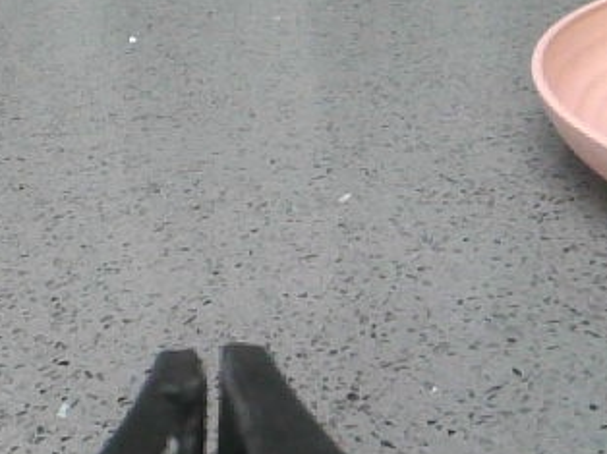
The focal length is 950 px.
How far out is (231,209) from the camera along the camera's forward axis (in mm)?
307

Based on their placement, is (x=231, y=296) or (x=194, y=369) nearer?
(x=194, y=369)

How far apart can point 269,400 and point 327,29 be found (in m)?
0.377

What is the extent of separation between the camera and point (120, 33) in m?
0.476

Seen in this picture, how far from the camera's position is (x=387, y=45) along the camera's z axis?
42.9 centimetres

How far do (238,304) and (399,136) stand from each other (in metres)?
0.113

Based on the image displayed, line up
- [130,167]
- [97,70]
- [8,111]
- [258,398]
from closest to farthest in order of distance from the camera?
1. [258,398]
2. [130,167]
3. [8,111]
4. [97,70]

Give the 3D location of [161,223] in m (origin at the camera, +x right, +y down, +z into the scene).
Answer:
(-0.045, -0.001, 0.303)

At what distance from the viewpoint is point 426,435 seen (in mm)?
214

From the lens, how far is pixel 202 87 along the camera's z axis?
1.321 feet

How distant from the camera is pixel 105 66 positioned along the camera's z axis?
43.5cm

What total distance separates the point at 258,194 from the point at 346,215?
0.109ft

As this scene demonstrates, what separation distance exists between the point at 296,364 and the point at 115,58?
24.9 centimetres

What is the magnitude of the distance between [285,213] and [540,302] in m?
0.086

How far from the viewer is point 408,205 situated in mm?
302

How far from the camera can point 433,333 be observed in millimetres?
246

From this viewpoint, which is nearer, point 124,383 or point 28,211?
point 124,383

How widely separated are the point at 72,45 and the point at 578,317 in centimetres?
30.5

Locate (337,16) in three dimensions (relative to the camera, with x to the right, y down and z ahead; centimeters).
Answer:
(1.7, -10.4, 47.3)

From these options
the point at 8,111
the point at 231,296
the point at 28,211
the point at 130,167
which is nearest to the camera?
the point at 231,296

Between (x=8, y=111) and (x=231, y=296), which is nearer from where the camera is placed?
(x=231, y=296)

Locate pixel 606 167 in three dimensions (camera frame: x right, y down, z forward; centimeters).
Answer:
(8.4, -1.7, 27.7)

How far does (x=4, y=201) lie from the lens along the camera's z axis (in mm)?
323
